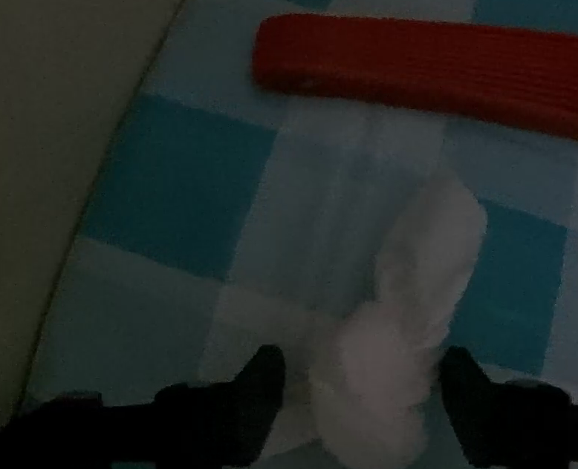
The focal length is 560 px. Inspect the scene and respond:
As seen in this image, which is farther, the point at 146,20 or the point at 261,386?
the point at 146,20

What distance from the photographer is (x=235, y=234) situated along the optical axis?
0.177 m

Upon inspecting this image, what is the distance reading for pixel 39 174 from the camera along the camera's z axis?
0.144 meters

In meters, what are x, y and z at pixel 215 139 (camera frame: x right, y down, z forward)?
(-0.025, -0.032, 0.185)

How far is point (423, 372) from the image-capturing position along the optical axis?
0.431 ft

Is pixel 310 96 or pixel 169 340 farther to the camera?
pixel 310 96

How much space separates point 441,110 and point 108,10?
0.387ft

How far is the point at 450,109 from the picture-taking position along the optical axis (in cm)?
18.7

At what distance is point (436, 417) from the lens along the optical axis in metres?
0.161

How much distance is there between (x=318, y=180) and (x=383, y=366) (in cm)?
7.4

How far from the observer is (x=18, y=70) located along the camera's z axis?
117 mm

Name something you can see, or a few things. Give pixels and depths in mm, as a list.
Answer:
- white tissue wad [392,345]: 130 mm

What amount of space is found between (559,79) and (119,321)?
0.175 m

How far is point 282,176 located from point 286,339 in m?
0.053

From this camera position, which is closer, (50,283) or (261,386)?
(261,386)

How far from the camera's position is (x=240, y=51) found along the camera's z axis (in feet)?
0.637

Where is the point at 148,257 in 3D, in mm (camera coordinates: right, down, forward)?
(-45, 8, 174)

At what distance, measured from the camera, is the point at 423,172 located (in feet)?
0.603
